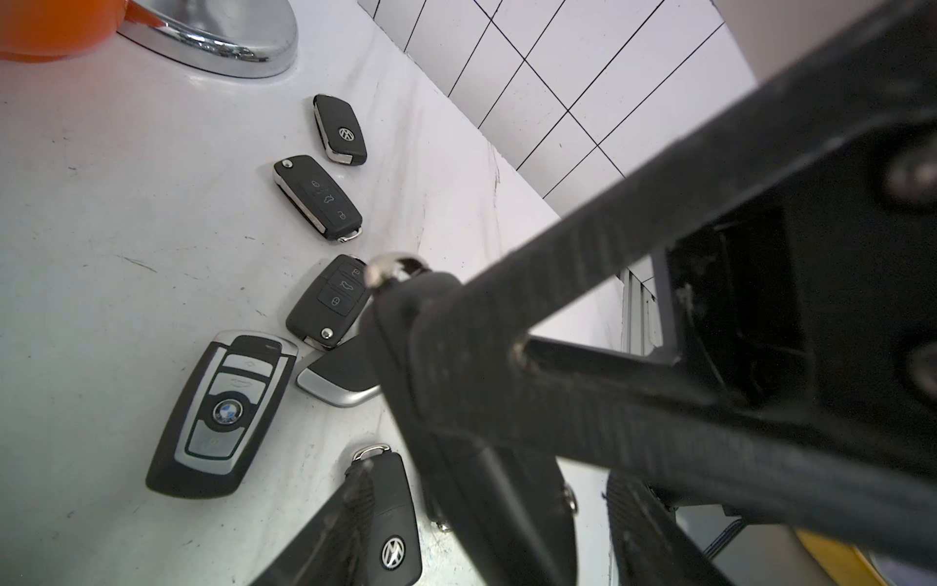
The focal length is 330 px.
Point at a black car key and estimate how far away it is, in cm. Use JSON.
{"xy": [314, 192], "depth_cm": 23.4}
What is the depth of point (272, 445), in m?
0.170
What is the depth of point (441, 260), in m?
0.303
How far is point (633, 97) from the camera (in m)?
0.414
